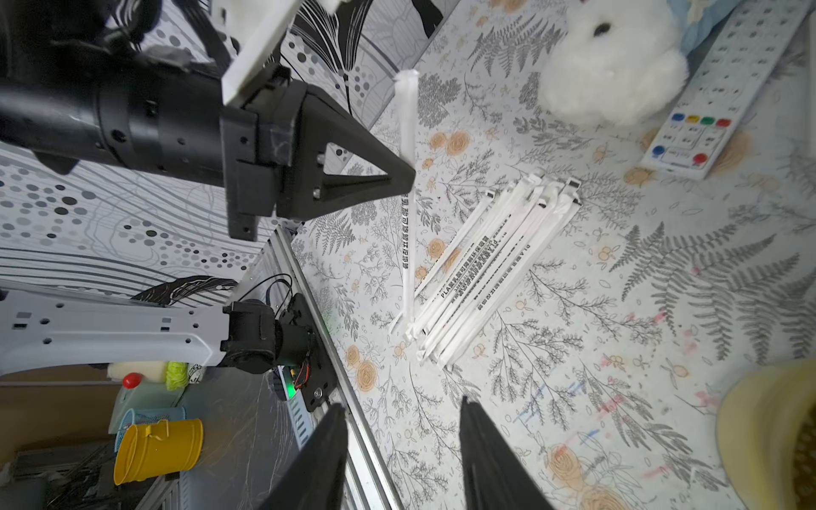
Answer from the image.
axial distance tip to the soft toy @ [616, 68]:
23.4 cm
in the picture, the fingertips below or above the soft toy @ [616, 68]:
below
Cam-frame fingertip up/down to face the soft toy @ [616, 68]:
up
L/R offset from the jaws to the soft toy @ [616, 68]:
right: 18.6 cm
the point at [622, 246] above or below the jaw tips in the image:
above
